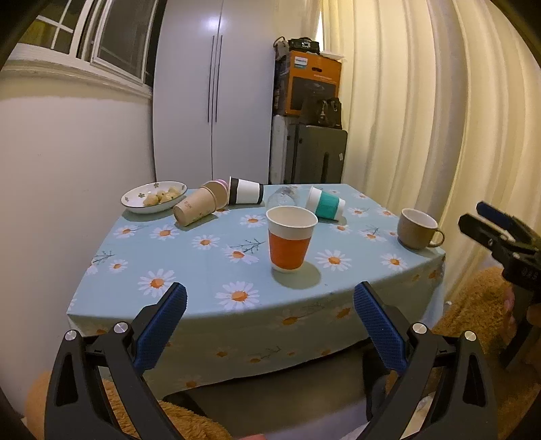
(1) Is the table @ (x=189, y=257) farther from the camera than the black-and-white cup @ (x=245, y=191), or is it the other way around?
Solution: Looks like the black-and-white cup.
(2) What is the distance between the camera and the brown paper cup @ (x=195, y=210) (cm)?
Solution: It's 43.4cm away.
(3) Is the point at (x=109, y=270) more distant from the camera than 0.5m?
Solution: No
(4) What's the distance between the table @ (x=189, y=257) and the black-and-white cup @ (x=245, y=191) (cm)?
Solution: approx 24.6cm
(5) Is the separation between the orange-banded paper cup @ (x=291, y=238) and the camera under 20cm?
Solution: No
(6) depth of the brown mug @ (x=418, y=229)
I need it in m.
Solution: Depth: 0.372m.
